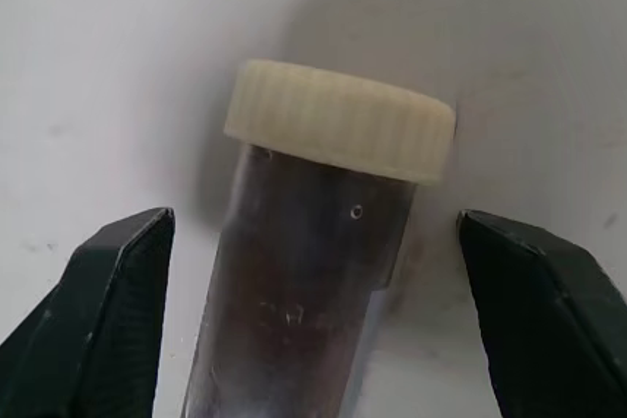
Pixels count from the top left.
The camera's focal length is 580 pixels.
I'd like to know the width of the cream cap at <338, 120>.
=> Roughly 1.3 centimetres.
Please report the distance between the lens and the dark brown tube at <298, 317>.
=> Roughly 8.9 centimetres.
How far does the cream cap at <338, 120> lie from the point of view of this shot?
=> Roughly 8.2 centimetres.
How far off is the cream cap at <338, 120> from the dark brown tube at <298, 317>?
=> Roughly 3.1 centimetres.
